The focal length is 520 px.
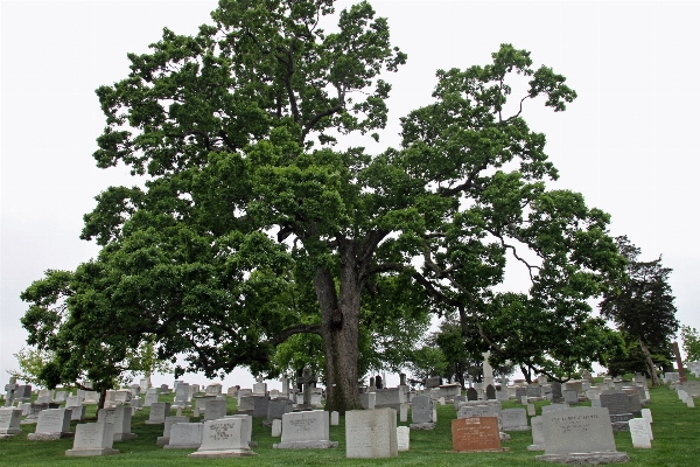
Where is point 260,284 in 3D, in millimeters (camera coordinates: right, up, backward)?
(-2524, -1435, -14609)

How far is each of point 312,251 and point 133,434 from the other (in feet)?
29.4

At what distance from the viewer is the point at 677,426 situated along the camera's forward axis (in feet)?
50.1

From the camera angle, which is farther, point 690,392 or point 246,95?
point 690,392

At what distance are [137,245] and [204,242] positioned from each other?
74.3 inches

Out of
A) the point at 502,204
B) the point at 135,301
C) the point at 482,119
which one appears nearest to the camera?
the point at 135,301

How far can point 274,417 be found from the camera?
20.7 meters

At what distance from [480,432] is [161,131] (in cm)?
1379

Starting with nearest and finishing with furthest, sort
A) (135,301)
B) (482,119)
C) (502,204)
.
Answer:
(135,301), (502,204), (482,119)

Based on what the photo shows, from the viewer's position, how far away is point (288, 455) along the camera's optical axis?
11633 mm

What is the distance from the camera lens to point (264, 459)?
11.2 meters

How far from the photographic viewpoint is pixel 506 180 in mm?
17406

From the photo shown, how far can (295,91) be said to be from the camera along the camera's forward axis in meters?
22.6

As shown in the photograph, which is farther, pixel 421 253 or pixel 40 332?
pixel 421 253

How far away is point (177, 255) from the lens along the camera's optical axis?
1457cm

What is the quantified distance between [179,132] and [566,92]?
568 inches

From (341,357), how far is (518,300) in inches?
255

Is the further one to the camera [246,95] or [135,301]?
[246,95]

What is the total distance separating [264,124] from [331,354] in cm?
879

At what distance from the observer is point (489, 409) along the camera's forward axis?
49.7ft

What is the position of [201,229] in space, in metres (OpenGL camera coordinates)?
(-4.90, 0.13, -17.03)

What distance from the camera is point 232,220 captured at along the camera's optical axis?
17.0m

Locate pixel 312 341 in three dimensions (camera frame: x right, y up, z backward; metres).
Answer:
(-2.32, -6.60, -31.58)
